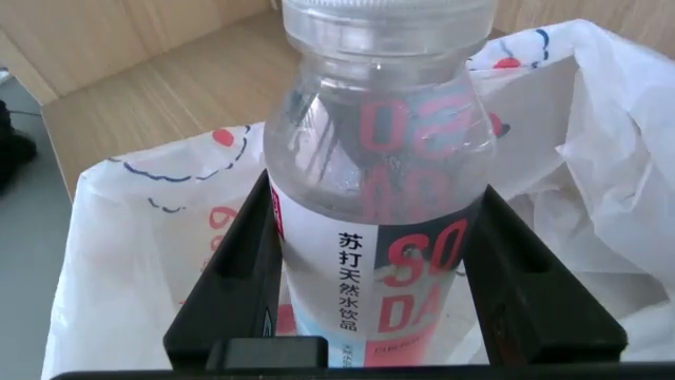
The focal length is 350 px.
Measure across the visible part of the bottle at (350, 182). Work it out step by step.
True size: about 5.3 cm
Edge pixels: (271, 182), (486, 184)
Size in the image = sqrt((486 - 271)^2 + (184 - 182)^2) = 215 px
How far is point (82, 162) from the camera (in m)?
0.331
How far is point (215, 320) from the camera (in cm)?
7.1
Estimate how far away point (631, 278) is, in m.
0.183
